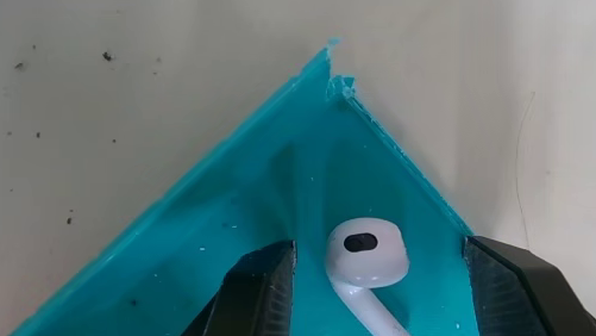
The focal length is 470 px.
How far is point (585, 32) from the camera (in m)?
0.110
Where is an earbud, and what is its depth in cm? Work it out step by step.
Pixel: (368, 257)
Edges: (365, 218), (370, 332)
Span in pixels = sqrt((370 - 365)^2 + (332 - 218)^2) = 114 px
True span ≈ 2.4 cm
Distance = focal length * true span / span in pixels = 470 * 2.4 / 114 = 9.9 cm
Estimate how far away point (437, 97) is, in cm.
10.9
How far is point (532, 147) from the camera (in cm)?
11.1
